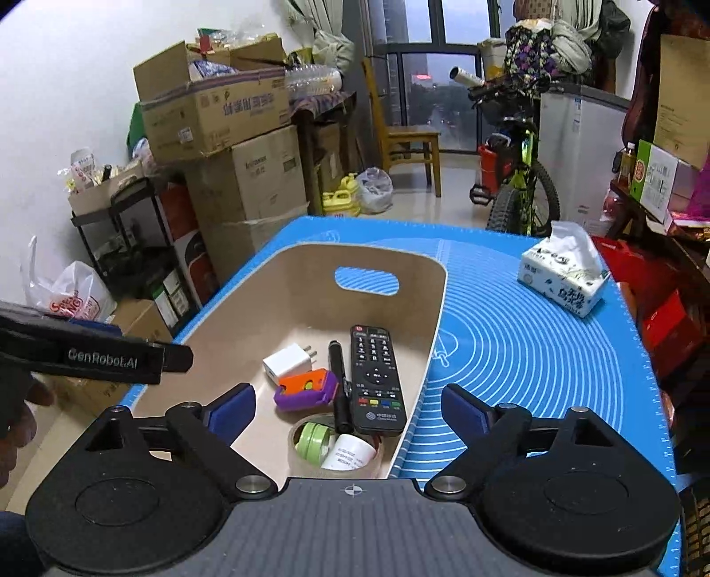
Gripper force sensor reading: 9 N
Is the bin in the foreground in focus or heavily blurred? In focus
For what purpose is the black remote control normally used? Operating a television or similar device
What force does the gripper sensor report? 9 N
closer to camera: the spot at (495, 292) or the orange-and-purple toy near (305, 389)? the orange-and-purple toy near (305, 389)
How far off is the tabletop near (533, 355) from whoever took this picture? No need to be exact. 0.37 m
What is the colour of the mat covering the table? Blue
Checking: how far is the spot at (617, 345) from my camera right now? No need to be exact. 0.36 m
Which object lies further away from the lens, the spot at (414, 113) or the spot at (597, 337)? the spot at (414, 113)
